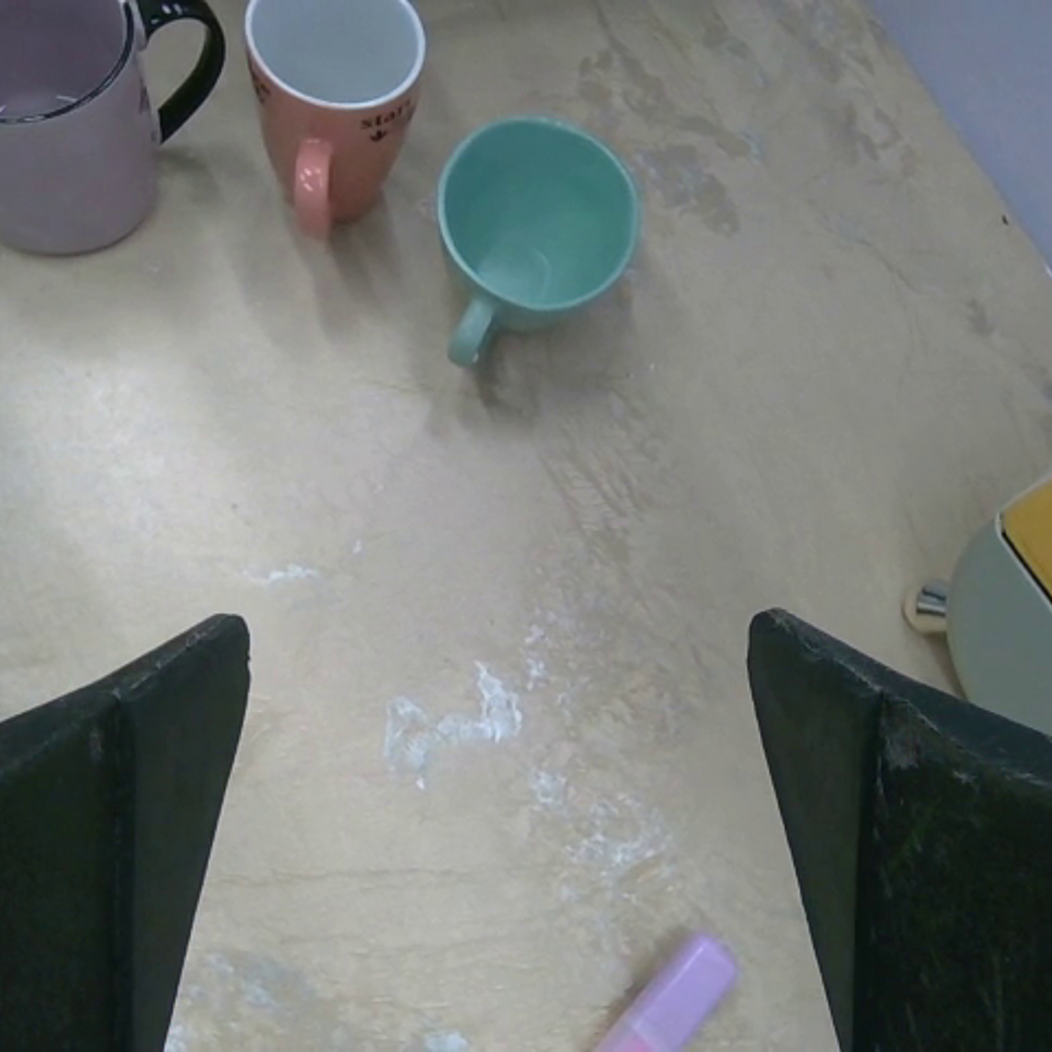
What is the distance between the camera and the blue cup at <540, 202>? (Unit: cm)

39.5 centimeters from the camera.

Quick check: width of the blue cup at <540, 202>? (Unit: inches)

3.3 inches, roughly.

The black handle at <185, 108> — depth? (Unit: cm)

About 36.9 centimeters from the camera.

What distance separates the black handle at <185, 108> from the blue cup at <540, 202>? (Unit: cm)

My estimate is 16.0 centimeters.

